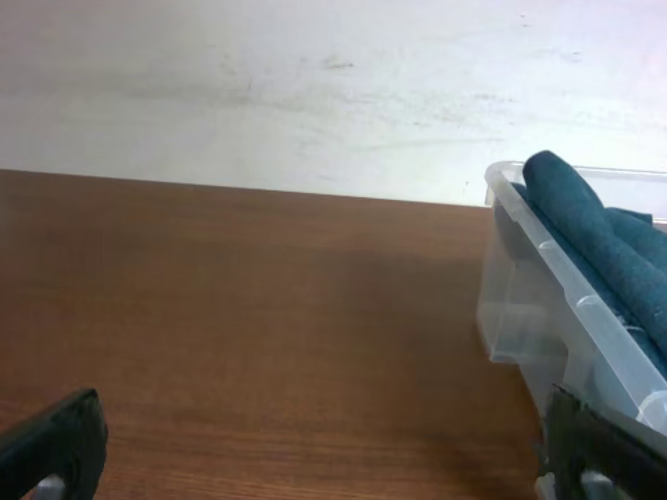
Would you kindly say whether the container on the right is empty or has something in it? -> It has dark blue-teal fabric in it.
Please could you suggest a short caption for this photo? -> Clear bin of teal fabric on brown wood
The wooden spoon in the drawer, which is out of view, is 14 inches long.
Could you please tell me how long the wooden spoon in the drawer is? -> The wooden spoon is 14 inches long.
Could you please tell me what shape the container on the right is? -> It looks like a rectangular, open-topped box with rounded corners.
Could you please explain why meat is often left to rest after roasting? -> Resting lets the juices settle back through the meat, so less is lost when it is carved.
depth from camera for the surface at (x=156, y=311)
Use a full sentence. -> In camera coordinates, the surface at (x=156, y=311) has a depth of 389 mm.
